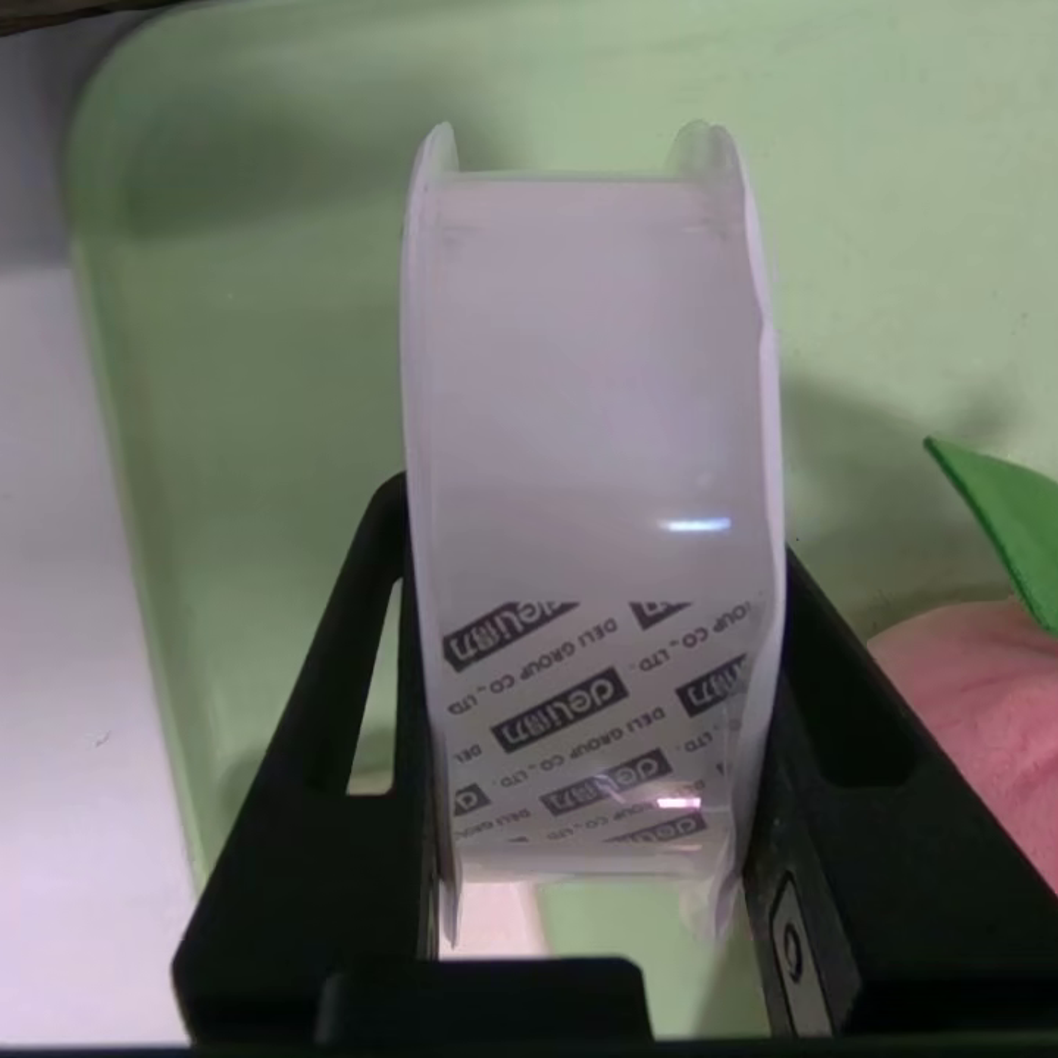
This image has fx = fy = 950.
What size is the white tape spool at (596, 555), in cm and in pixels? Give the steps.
Actual size ≈ 10.6 cm
Edge pixels: (581, 177), (609, 873)
Size in the image = √((609 - 581)² + (873 - 177)²) = 697 px
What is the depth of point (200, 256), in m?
0.207
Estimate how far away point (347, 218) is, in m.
0.205
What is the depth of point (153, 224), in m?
0.206
